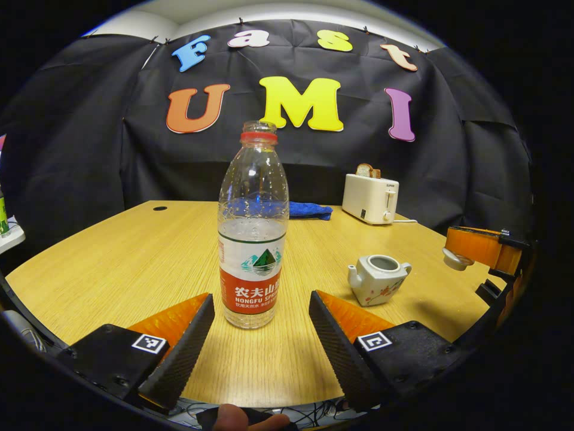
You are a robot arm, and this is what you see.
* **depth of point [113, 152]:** 56cm
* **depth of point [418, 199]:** 75cm
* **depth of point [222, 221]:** 14cm
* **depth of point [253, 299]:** 15cm
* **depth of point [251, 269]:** 14cm
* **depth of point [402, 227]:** 58cm
